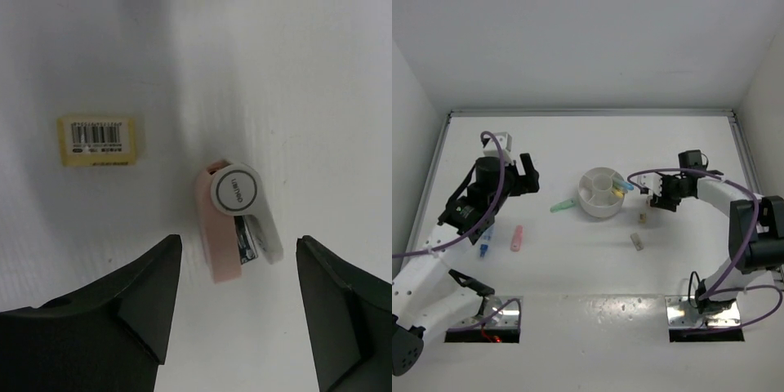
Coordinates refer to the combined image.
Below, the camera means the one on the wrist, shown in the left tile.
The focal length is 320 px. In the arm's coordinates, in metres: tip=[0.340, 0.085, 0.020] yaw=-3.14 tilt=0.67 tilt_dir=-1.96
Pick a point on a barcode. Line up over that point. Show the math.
Barcode: at (98, 140)
Going straight down, the gripper lands at: (228, 234)
Gap right in the image ~ -0.058 m
Gap up in the image ~ 0.048 m
Image right, in the arm's axes = (cos(yaw), sin(yaw)) = (cos(-3.14), sin(-3.14)) = (-1.000, -0.002)
Image up, in the arm's axes = (-sin(yaw), cos(yaw)) = (0.002, -1.000)
Move = gap right * image right + gap up * image up = -0.058 * (-1.000, -0.002) + 0.048 * (0.002, -1.000) = (0.058, -0.048) m
New position = tip + move = (0.340, 0.085) + (0.058, -0.048) = (0.398, 0.037) m
Distance to move = sqrt(0.058**2 + (-0.048)**2) = 0.075 m
Lined up before the move (within 0.02 m)? 0.075 >= 0.02, so no
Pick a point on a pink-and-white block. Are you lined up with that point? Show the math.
Pink-and-white block: at (229, 220)
Going straight down, the gripper lands at: (228, 234)
Gap right in the image ~ 0.001 m
Gap up in the image ~ 0.008 m
Image right, in the arm's axes = (cos(yaw), sin(yaw)) = (cos(-3.14), sin(-3.14)) = (-1.000, -0.002)
Image up, in the arm's axes = (-sin(yaw), cos(yaw)) = (0.002, -1.000)
Move = gap right * image right + gap up * image up = 0.001 * (-1.000, -0.002) + 0.008 * (0.002, -1.000) = (-0.001, -0.008) m
New position = tip + move = (0.340, 0.085) + (-0.001, -0.008) = (0.339, 0.077) m
Distance to move = sqrt((-0.001)**2 + (-0.008)**2) = 0.008 m
Lined up (within 0.02 m)? 0.008 < 0.02, so yes
